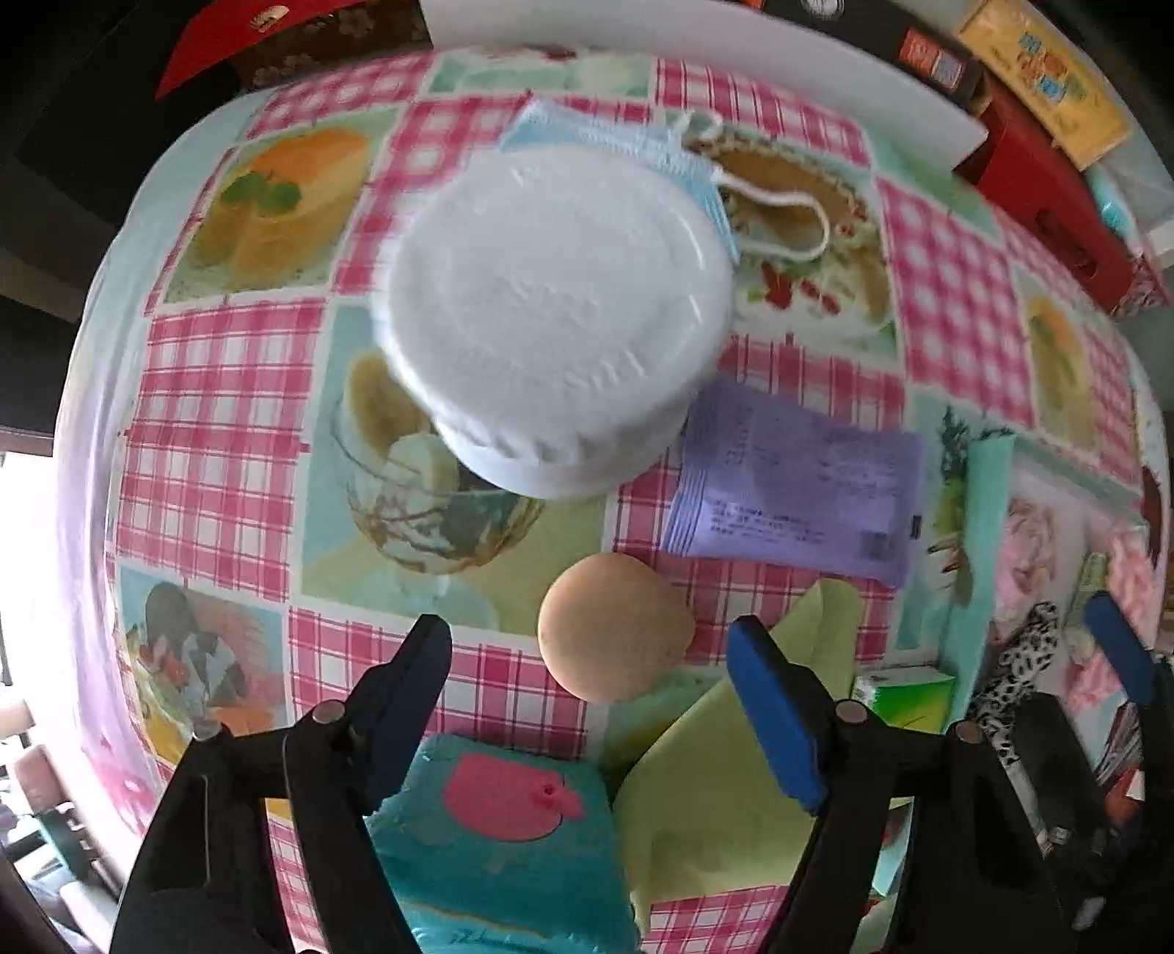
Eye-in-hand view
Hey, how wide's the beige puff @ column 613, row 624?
approximately 48 mm
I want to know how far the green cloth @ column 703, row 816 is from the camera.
approximately 150 mm
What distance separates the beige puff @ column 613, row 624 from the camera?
approximately 139 mm
